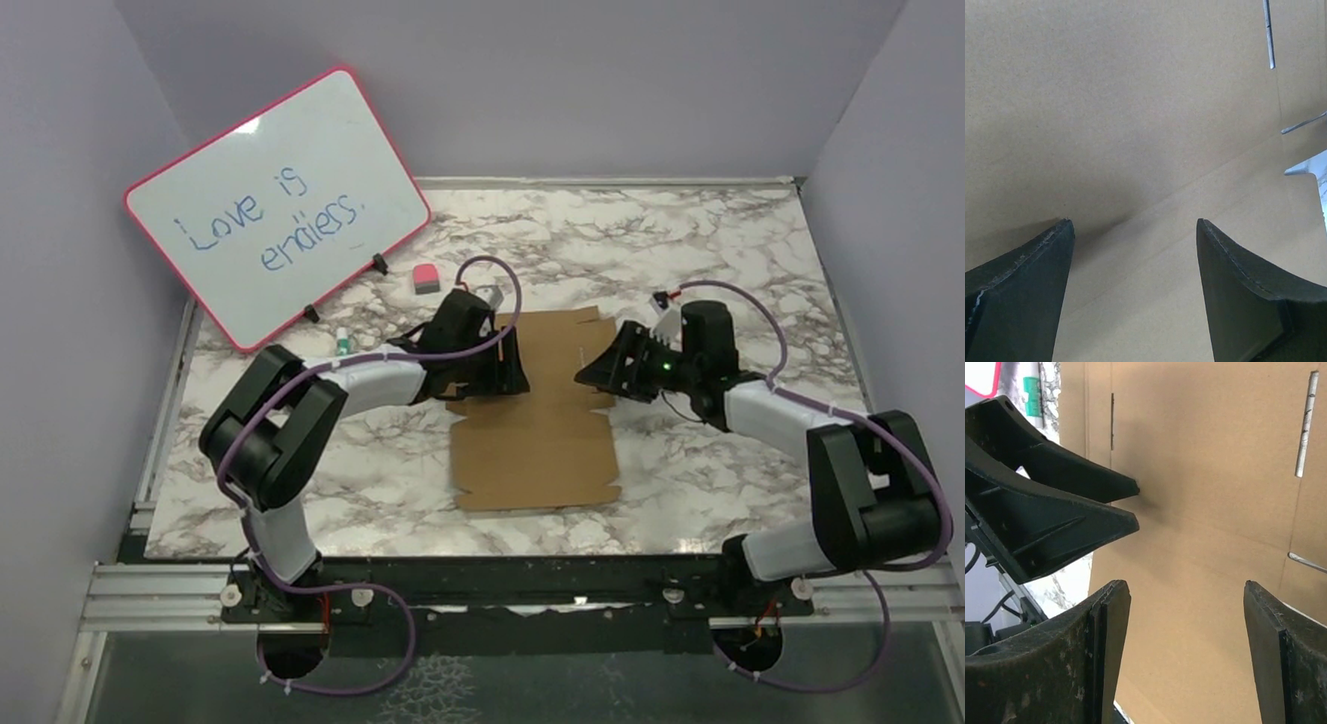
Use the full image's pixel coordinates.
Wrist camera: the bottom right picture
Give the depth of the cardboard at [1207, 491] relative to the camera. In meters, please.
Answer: About 0.22 meters from the camera.
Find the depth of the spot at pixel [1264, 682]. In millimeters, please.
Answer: Roughly 97 millimeters.
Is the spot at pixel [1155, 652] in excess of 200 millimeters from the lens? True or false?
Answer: True
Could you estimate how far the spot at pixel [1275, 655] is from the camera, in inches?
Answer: Somewhere near 3 inches.
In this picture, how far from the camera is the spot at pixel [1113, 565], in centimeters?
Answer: I'd estimate 34 centimeters.
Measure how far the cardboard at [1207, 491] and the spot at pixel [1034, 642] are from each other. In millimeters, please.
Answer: They're about 162 millimeters apart.
